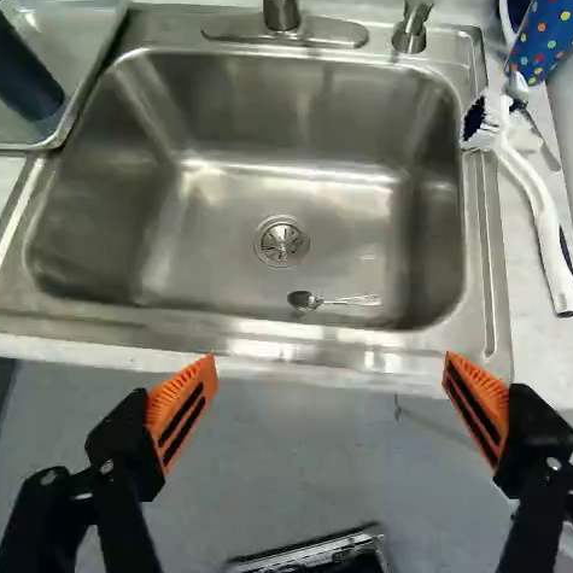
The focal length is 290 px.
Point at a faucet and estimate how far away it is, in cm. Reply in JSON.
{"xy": [282, 10], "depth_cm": 38.8}
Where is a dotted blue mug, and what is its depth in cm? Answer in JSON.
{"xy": [557, 28], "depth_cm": 33.4}
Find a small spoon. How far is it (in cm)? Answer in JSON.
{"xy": [333, 300], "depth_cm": 52.6}
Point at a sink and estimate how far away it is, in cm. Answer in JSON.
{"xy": [292, 176], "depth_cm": 58.4}
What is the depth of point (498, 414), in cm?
12.3
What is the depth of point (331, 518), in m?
1.00
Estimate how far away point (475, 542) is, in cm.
98.9
